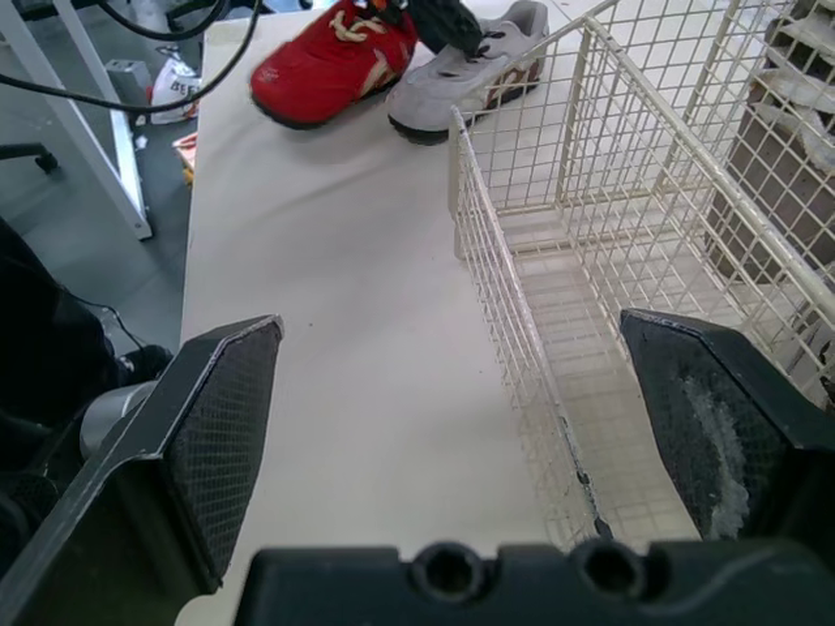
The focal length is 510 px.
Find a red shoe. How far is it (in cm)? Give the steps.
Location: (346, 58)
Edge pixels: (306, 27), (361, 98)
Size in pixels = √((361 - 306)² + (98 - 27)²) = 90 px
Actual size ≈ 7.4 cm
Distance = focal length · actual size / size in pixels = 510 · 7.4 / 90 = 41.9 cm
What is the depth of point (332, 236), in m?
0.356
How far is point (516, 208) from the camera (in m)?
0.358
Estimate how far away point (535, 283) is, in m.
0.325
